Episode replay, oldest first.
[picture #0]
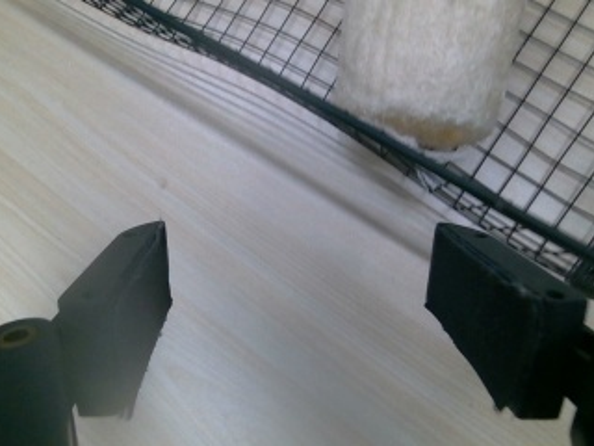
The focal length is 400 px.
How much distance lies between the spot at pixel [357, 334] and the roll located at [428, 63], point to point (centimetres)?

12.0 centimetres

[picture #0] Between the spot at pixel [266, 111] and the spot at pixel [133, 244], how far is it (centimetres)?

13.7 centimetres

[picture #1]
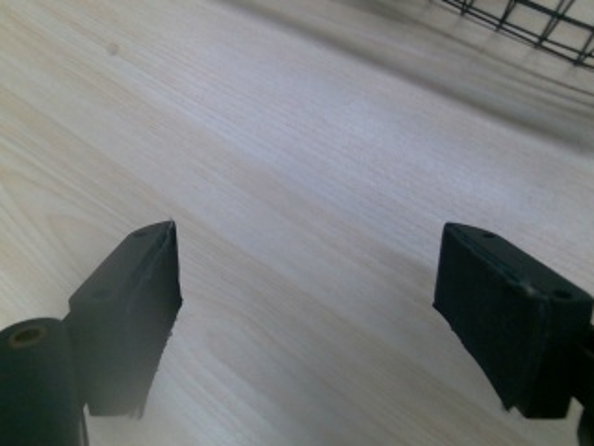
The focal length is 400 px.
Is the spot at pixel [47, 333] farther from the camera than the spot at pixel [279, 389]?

no

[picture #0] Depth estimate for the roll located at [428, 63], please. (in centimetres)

13.4 centimetres

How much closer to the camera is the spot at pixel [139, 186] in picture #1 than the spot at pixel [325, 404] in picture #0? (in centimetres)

2.6 centimetres

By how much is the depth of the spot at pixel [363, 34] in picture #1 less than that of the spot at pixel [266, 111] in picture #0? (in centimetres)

5.3 centimetres

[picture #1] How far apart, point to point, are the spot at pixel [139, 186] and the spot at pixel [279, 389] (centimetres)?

9.9 centimetres

